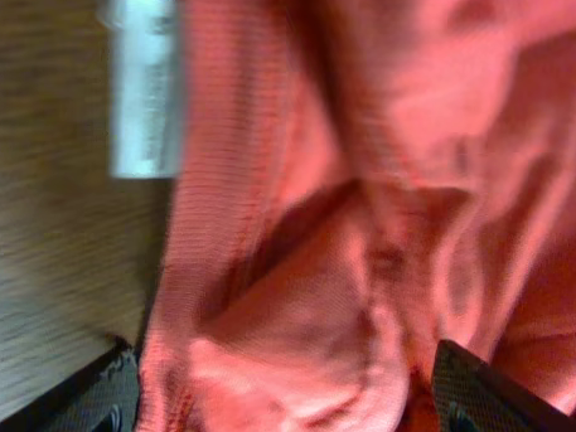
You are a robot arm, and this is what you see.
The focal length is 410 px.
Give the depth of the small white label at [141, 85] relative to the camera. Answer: Approximately 0.073 m
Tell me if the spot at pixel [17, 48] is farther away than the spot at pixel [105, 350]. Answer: No
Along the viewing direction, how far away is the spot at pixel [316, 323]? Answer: Approximately 0.105 m
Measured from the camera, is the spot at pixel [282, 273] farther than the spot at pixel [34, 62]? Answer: Yes
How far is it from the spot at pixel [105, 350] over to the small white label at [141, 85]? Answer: Approximately 0.059 m
